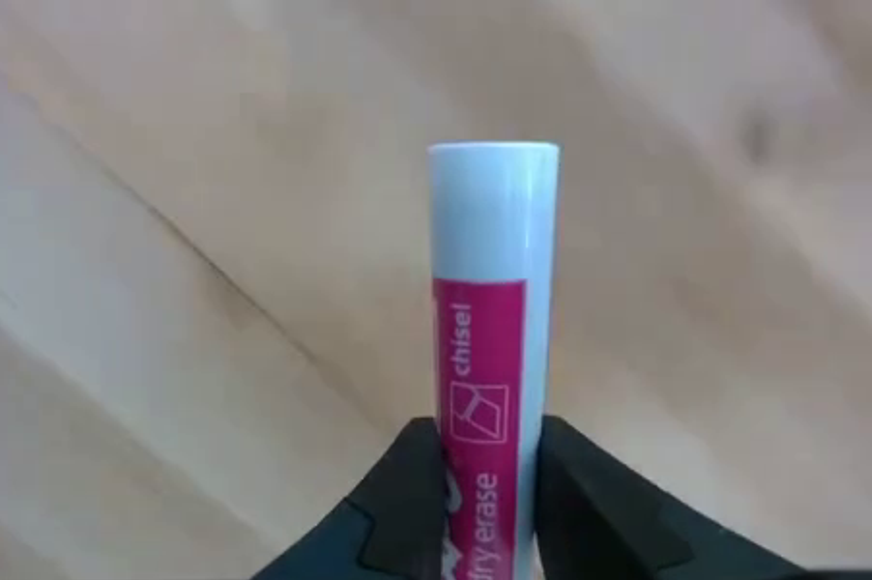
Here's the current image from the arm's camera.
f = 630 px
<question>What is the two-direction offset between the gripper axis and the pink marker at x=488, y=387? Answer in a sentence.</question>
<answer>That's 0.003 m left and 0.019 m up.</answer>
